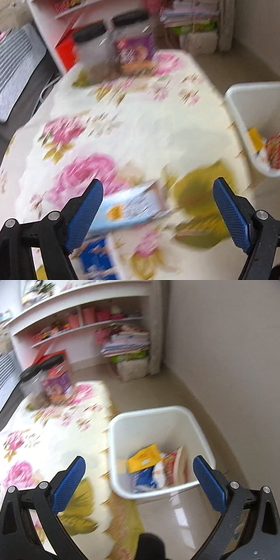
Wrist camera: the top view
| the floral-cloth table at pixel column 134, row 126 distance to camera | 33.4 centimeters |
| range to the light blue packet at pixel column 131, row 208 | 21.5 centimeters |
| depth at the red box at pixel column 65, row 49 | 81.0 centimeters |
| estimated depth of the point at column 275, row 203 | 36.8 centimeters |
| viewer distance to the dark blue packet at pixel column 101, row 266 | 18.5 centimeters |
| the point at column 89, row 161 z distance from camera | 31.4 centimeters |
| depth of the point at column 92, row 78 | 43.5 centimeters |
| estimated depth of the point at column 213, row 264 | 16.8 centimeters |
